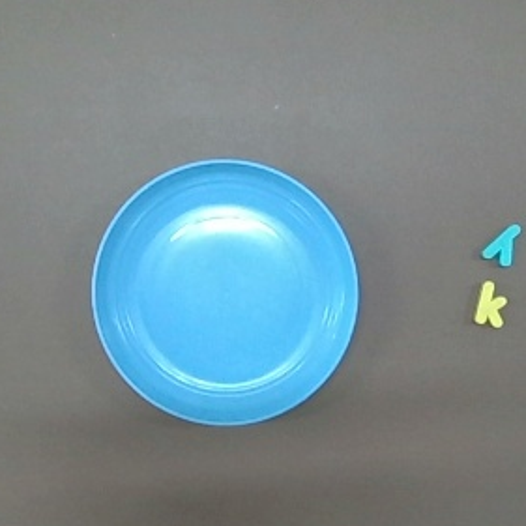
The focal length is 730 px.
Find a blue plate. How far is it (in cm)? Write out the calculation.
Location: (227, 272)
Opposite edges: (92, 292), (358, 292)
Size in the image = 358 - 92 = 266 px
Real size ≈ 19.7 cm
Depth = focal length × real size / size in the image = 730 × 19.7 / 266 = 54.1 cm
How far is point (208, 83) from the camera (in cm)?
54.0
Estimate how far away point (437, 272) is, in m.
0.560
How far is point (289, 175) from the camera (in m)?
0.550
